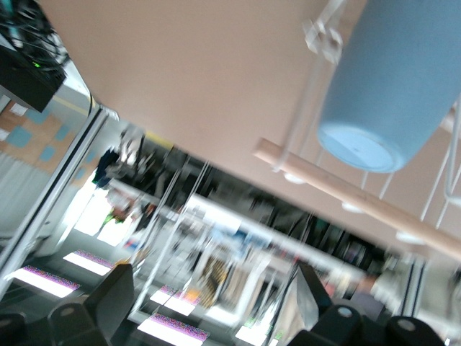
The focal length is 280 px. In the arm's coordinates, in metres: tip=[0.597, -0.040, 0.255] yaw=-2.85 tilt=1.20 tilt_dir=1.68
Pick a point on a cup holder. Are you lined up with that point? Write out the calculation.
Cup holder: at (338, 191)
Going straight down, the gripper lands at: (268, 158)
Gap right in the image ≈ 0.053 m
Gap up in the image ≈ -0.013 m
Image right, in the arm's axes = (cos(yaw), sin(yaw)) = (cos(-2.85), sin(-2.85)) = (-0.958, -0.287)
Image up, in the arm's axes = (-sin(yaw), cos(yaw)) = (0.287, -0.958)
Move = gap right × image right + gap up × image up = 0.053 × (-0.958, -0.287) + (-0.013) × (0.287, -0.958) = (-0.055, -0.003) m
New position = tip + move = (0.597, -0.040) + (-0.055, -0.003) = (0.542, -0.043) m
Length of the move = √((-0.055)² + (-0.003)²) = 0.055 m
Lined up (within 0.02 m)? 0.055 ≥ 0.02, so no
